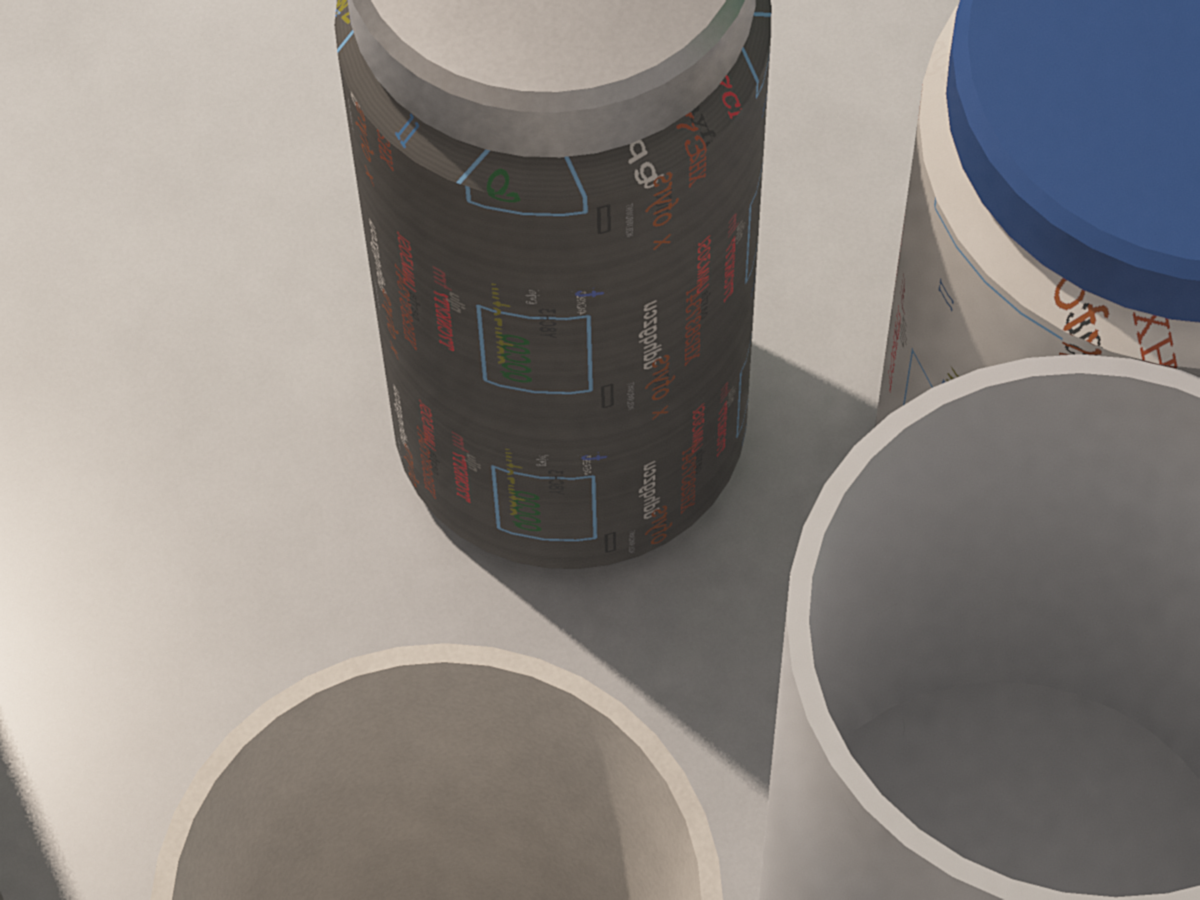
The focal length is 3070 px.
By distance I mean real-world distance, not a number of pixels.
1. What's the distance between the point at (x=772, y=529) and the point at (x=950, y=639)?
2.0 inches
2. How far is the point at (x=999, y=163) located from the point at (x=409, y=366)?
4.5 inches
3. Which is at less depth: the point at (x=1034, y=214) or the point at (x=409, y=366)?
the point at (x=1034, y=214)
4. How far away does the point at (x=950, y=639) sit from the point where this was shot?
20.1 inches
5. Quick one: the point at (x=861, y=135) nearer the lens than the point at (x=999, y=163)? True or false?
false
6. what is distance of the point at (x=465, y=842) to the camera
19.4 inches
